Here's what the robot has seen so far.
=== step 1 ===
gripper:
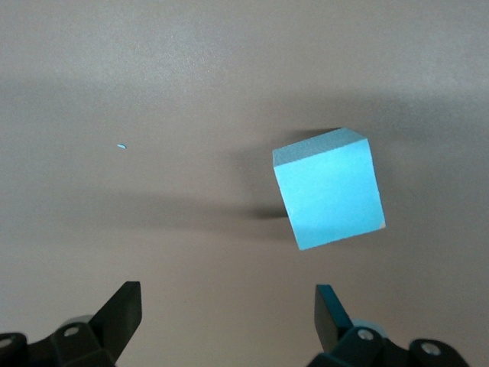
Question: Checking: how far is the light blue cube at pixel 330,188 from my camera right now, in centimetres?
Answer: 18.5 cm

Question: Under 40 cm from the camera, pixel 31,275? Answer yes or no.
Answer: yes

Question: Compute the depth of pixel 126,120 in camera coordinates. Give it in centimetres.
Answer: 23.9 cm

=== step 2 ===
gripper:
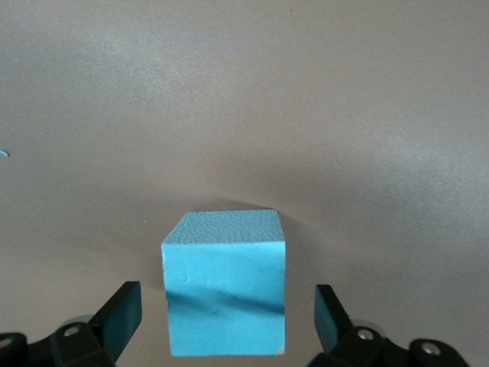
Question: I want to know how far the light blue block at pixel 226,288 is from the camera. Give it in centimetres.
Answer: 14.1 cm

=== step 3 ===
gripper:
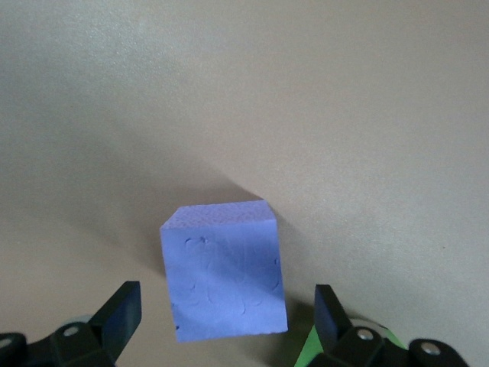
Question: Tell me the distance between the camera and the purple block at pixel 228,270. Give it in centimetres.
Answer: 14.6 cm

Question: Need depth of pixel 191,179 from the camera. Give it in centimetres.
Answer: 19.9 cm

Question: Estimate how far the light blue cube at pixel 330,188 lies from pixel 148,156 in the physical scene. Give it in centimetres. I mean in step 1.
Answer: 15.1 cm

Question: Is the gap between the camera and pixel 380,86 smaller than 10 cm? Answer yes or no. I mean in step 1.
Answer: no

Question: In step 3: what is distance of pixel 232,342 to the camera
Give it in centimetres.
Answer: 21.6 cm

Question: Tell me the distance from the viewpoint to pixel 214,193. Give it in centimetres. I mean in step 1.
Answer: 25.4 cm

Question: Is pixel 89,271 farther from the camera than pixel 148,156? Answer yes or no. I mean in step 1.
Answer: yes

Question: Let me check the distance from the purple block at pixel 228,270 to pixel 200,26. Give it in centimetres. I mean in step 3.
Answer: 14.9 cm

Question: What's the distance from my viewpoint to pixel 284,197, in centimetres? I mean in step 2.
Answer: 19.2 cm

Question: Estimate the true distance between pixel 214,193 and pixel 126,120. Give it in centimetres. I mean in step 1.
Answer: 9.3 cm

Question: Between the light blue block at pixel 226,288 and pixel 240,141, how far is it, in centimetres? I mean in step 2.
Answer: 8.9 cm

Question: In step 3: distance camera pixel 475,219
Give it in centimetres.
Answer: 21.0 cm

